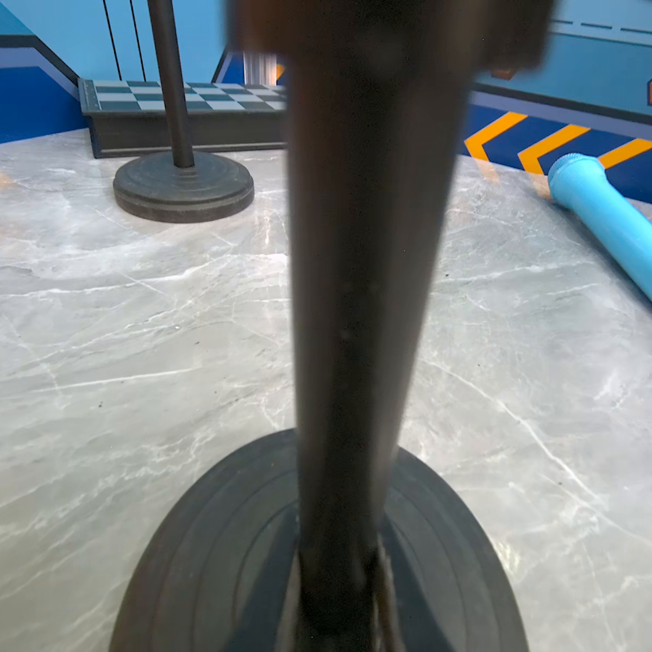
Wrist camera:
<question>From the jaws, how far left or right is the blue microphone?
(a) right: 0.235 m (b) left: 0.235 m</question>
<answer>a</answer>
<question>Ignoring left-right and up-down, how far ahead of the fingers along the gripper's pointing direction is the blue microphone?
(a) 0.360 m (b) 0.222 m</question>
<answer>b</answer>
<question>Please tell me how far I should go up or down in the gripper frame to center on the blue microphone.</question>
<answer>up: 0.012 m</answer>
